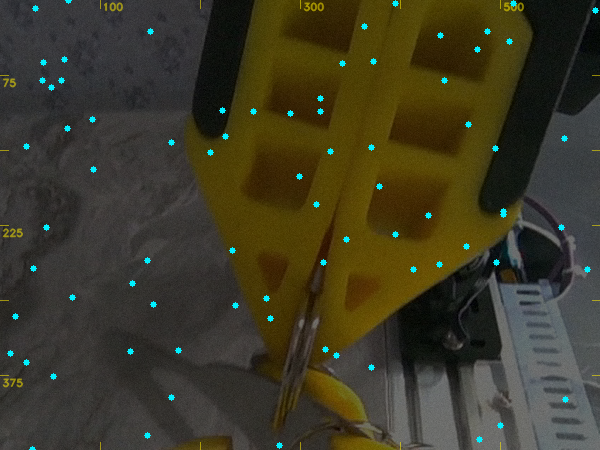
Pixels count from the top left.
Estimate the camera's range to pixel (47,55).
712 mm.
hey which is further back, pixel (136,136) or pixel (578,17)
Pixel (136,136).
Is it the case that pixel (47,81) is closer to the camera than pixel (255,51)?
No.
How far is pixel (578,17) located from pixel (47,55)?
755 mm.
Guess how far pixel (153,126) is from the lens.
636 mm.
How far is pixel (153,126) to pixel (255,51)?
583 mm.
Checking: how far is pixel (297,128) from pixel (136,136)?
577 mm.
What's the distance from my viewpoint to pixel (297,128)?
82 mm.
